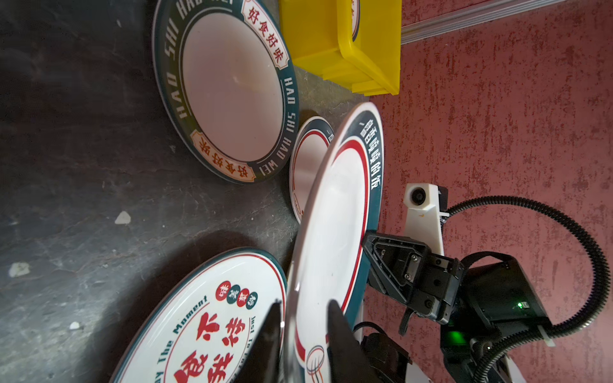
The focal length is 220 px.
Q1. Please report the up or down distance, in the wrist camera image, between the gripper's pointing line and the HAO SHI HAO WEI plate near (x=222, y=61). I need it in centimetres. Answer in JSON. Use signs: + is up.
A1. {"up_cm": 9.8}

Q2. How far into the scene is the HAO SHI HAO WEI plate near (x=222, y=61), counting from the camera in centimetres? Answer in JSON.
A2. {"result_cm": 20.6}

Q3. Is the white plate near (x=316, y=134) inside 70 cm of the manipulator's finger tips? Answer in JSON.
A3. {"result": true}

